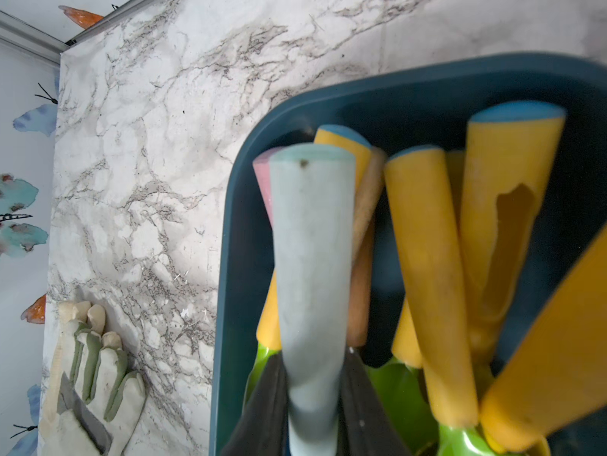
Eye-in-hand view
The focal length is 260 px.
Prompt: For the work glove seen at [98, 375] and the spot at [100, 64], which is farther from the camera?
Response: the spot at [100, 64]

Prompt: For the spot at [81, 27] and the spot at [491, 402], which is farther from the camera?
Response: the spot at [81, 27]

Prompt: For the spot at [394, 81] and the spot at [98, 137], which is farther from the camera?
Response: the spot at [98, 137]

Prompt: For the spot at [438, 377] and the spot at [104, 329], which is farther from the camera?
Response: the spot at [104, 329]

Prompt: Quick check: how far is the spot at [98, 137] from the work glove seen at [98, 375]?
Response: 0.277 m

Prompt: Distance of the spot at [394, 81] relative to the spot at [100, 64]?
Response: 0.424 m

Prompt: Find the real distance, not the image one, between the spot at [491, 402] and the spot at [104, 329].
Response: 0.401 m

